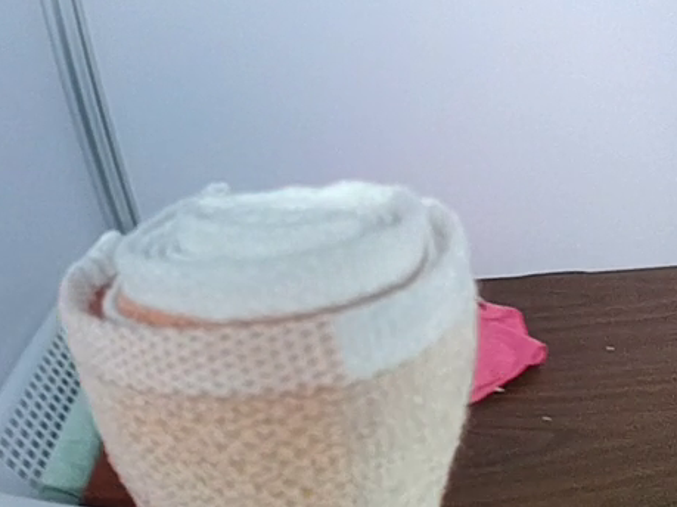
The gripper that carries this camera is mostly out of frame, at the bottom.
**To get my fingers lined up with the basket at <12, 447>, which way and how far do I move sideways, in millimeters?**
223 mm to the left

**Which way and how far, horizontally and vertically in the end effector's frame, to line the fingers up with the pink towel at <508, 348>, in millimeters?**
204 mm to the right, 187 mm down

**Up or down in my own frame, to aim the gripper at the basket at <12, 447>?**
down

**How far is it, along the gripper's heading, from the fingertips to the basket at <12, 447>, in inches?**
~6.6 in

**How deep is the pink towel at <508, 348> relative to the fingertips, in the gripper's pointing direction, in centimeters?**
~30.1 cm

